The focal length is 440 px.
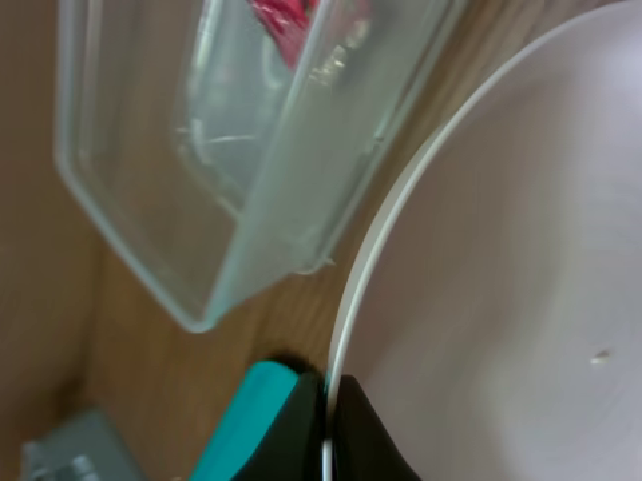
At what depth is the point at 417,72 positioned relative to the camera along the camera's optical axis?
23.8 centimetres

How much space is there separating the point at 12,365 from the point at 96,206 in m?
0.46

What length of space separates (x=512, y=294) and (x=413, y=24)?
171 mm

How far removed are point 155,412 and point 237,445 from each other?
0.604 ft

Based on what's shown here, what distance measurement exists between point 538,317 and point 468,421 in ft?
0.12

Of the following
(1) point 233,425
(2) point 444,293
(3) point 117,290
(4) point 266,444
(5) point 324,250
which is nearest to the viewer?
(4) point 266,444

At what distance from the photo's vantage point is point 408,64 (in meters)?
0.24

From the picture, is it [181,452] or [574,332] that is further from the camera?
[181,452]

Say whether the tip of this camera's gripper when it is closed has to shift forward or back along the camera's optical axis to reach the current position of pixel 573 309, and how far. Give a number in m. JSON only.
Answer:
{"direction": "forward", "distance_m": 0.034}

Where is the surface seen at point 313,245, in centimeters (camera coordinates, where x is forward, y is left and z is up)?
(31.4, 0.5, -0.3)

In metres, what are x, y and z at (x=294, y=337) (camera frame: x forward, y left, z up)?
(0.366, 0.022, -0.082)

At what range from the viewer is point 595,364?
0.13 meters

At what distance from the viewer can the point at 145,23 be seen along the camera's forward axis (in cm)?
30.0

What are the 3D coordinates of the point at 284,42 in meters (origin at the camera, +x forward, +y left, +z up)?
(0.254, 0.021, 0.117)

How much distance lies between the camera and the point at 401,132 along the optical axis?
25.6 centimetres

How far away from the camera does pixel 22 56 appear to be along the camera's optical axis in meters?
0.35

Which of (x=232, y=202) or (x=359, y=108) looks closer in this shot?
(x=359, y=108)

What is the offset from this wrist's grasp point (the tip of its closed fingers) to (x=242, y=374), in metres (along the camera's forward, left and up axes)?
(0.337, 0.078, -0.099)

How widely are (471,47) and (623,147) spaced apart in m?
0.12

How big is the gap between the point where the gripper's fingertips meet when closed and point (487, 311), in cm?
5.4

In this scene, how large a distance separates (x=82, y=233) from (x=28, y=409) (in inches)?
15.71

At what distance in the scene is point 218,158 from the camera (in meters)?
0.36

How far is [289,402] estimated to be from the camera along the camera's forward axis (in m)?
0.08

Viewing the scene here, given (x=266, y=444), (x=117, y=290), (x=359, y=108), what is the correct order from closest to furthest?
(x=266, y=444) < (x=359, y=108) < (x=117, y=290)

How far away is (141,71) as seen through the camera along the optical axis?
0.32 m

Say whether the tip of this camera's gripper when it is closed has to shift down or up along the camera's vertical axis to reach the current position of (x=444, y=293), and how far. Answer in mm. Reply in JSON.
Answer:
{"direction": "up", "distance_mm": 21}

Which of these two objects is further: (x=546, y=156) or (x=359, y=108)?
(x=359, y=108)
